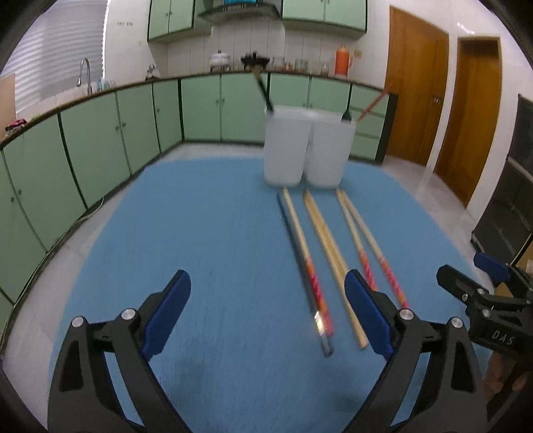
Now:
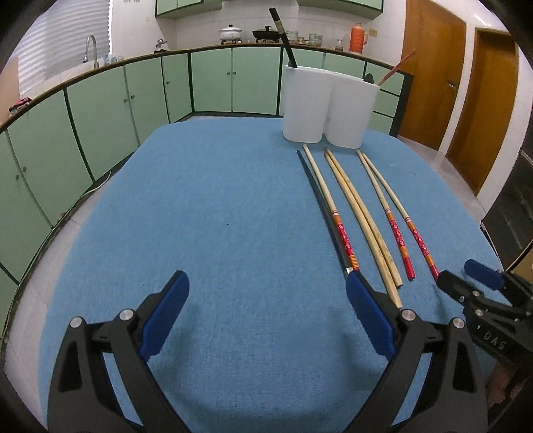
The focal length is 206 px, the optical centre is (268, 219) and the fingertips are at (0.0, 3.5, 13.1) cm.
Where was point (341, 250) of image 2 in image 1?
[311, 297]
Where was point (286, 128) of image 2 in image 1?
[267, 171]
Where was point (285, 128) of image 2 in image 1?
[266, 170]
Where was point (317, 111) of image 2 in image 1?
[297, 155]
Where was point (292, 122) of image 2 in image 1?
[272, 165]
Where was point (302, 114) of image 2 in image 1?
[282, 157]
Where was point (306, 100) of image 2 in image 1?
[285, 144]
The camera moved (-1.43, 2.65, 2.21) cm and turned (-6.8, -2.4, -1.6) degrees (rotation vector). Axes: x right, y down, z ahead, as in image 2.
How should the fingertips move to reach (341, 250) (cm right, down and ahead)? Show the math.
Match in image 1: (311, 297)
Lens distortion: small
Corrected for the turn = (311, 297) rotated by (6.8, 2.4, 1.6) degrees = (317, 272)
Parallax in x = 317 - 341 = -24 px
Pixels from centre = 317 - 268 = 49 px
Depth = (focal length × move right - pixels from centre × move ahead) / parallax = (206 × (-1.43) - 49 × 2.21) / (-24) = (-294.58 - 108.29) / (-24) = -402.87 / (-24) = 16.8 cm
Right of the camera ≈ 6.3 cm
Down from the camera ≈ 2.7 cm
Offset = (right, down, depth) - fingertips = (6.3, 2.7, 16.8) - (0.0, 3.5, 13.1) = (6.3, -0.8, 3.7) cm
Is that point where the fingertips would close? no
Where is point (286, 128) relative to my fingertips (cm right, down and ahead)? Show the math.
Match in image 1: (267, 171)
Lens distortion: too large to triangulate
Depth by eye ≈ 31.0 cm
Right of the camera ≈ 3.0 cm
Down from the camera ≈ -14.8 cm
Offset = (right, down, depth) - fingertips = (3.0, -14.8, 31.0) - (0.0, 3.5, 13.1) = (3.0, -18.3, 17.9) cm
Is that point where the fingertips would close? no
